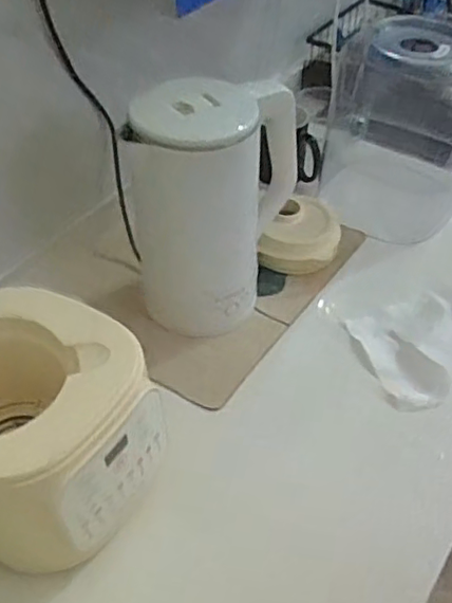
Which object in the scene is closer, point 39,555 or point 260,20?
point 39,555

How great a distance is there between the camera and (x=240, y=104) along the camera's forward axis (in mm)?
696

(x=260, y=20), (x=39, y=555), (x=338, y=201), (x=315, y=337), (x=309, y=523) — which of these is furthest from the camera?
(x=260, y=20)

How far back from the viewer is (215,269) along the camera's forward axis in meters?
0.81

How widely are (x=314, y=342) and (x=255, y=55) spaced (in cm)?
101.9

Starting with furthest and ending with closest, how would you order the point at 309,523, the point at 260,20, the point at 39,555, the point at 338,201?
the point at 260,20 → the point at 338,201 → the point at 309,523 → the point at 39,555

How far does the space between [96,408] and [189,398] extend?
21.0cm

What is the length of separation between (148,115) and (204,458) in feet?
1.09

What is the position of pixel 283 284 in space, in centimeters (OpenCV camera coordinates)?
(7.7, -2.1, 86.7)

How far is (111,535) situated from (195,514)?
0.09 metres

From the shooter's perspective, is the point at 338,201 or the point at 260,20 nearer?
the point at 338,201

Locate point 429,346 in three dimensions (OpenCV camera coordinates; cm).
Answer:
(24.6, 5.5, 77.1)

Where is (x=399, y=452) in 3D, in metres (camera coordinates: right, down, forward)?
(0.188, 0.162, 0.672)

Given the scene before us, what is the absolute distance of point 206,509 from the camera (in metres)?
0.61

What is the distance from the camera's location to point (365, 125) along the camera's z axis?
1.09 m

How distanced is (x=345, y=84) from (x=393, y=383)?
53.2cm

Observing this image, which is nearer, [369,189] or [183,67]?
[369,189]

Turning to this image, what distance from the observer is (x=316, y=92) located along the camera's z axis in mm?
1122

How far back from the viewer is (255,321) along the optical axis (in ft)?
2.61

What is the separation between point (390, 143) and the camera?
110.0 centimetres

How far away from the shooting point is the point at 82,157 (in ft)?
2.71

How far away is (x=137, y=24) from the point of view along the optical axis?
1.37 meters

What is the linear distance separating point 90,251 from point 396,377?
43.5cm
